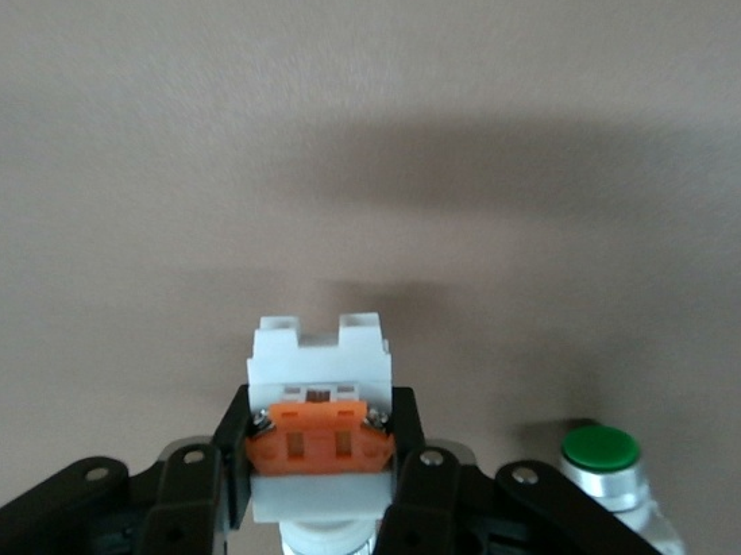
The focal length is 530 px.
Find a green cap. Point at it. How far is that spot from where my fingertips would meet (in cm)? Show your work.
Where the fingertips would meet: at (325, 434), depth ≈ 16.4 cm
Green cap: at (594, 447), depth ≈ 18.3 cm
Ahead = object depth - fingertip depth = 18.3 - 16.4 = 1.9 cm
Right of the fingertips ≈ 9.4 cm
Down from the fingertips ≈ 1.2 cm
Straight-line distance = sqrt(ahead^2 + right^2 + down^2) = sqrt(1.9^2 + 9.4^2 + 1.2^2) = 9.7 cm
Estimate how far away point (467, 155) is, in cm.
18.1
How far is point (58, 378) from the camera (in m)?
0.214
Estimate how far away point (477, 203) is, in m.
0.184
